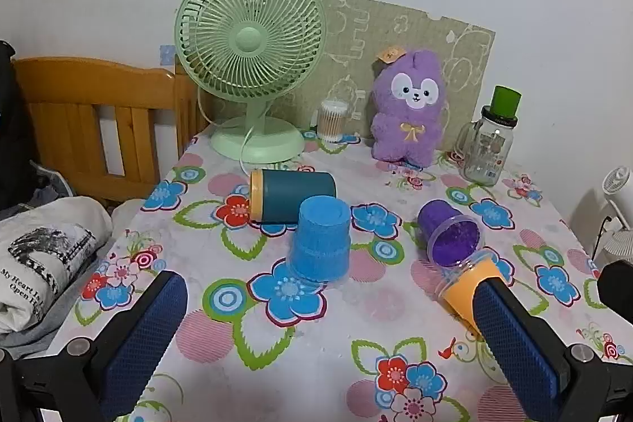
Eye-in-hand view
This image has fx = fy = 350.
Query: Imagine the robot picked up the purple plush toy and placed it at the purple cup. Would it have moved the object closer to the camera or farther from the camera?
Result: Closer
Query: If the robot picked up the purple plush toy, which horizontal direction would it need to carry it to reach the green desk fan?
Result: Left
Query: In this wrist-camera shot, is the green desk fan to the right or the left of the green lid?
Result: Left
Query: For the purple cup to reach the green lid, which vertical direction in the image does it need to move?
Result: Up
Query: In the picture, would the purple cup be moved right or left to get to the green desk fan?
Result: Left
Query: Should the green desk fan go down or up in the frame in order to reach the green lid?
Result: Down
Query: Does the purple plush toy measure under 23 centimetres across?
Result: Yes
